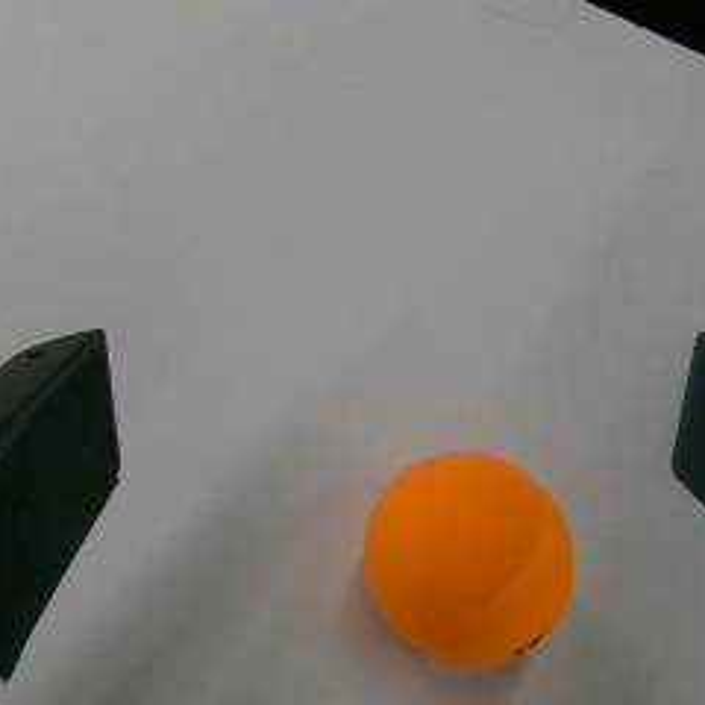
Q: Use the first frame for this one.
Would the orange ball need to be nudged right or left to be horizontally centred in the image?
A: left
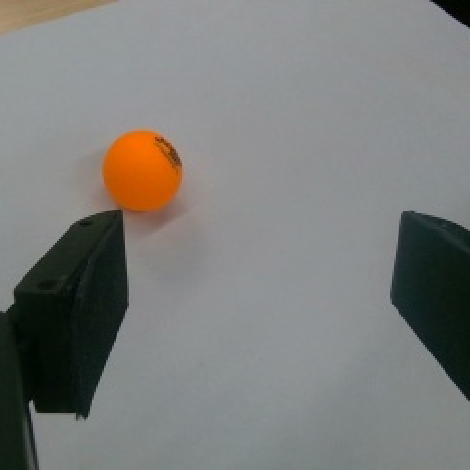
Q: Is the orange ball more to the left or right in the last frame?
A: left
